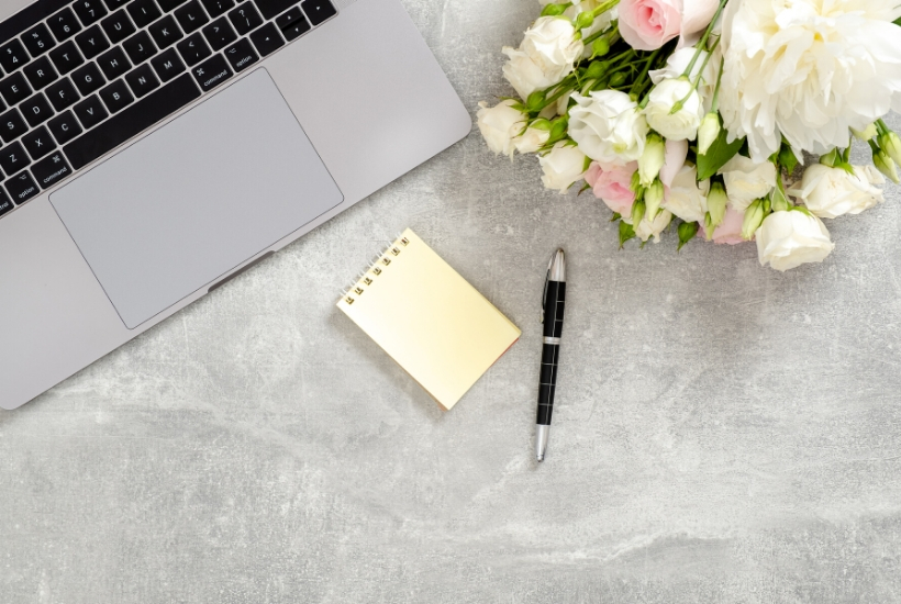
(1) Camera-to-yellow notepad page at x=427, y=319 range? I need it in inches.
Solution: Approx. 23.0 inches.
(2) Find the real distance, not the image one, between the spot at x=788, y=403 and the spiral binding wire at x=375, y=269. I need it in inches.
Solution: Approx. 11.3 inches.
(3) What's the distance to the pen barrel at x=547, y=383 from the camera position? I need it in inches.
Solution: Approx. 23.1 inches.
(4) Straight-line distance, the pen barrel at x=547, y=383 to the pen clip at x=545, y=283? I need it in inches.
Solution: Approx. 2.6 inches.
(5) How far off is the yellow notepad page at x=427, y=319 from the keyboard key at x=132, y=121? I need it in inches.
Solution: Approx. 8.6 inches.
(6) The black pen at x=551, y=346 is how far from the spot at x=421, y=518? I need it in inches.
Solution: Approx. 5.7 inches.
